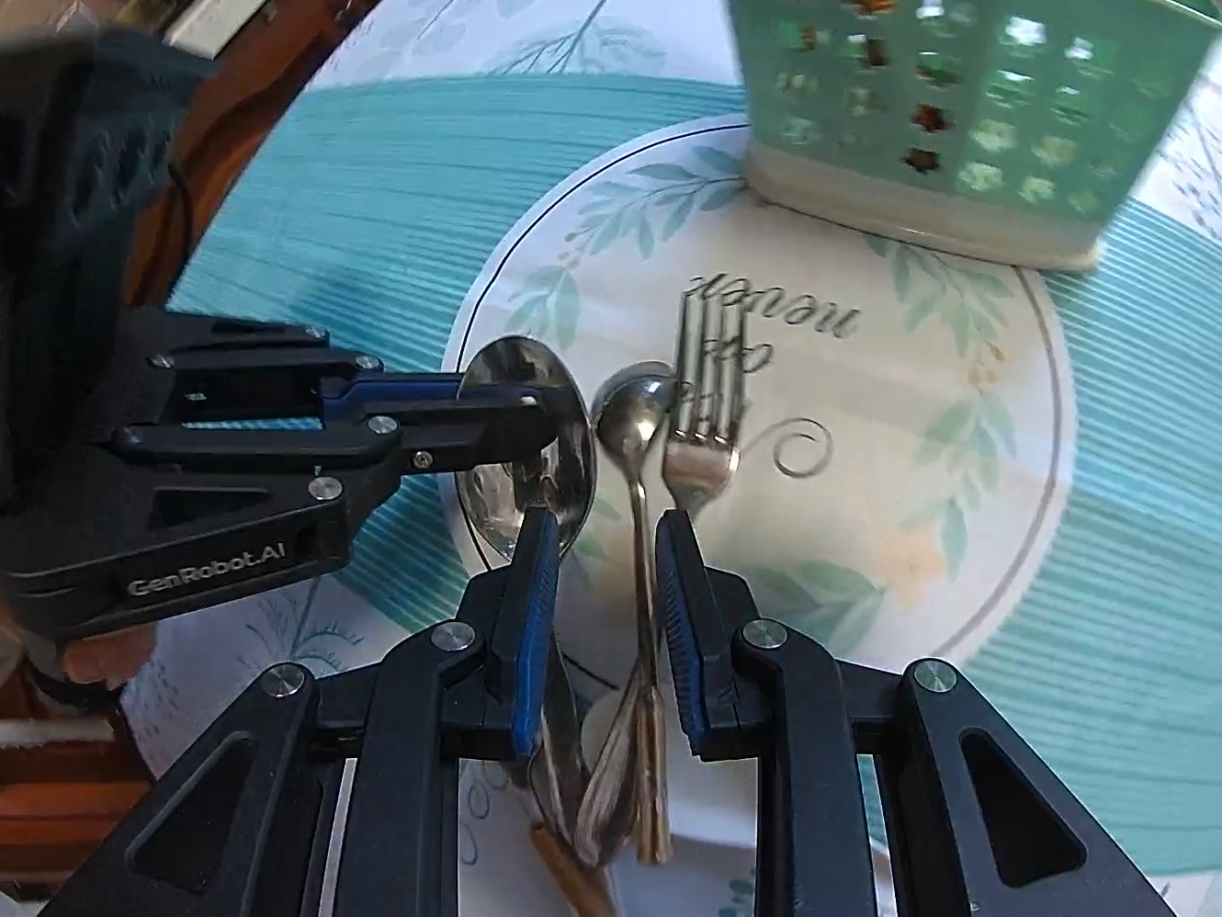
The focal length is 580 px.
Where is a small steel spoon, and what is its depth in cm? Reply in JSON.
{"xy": [632, 404], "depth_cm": 15.7}
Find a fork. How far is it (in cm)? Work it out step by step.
Location: (698, 463)
Opposite edges: (677, 401), (745, 410)
Apparent size = √((745 - 677)² + (410 - 401)²) = 69 px
Real size ≈ 2.0 cm
Distance from the camera = focal length × real size / apparent size = 580 × 2.0 / 69 = 16.8 cm
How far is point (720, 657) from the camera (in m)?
0.071
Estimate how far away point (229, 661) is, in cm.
19.6
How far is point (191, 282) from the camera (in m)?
0.316
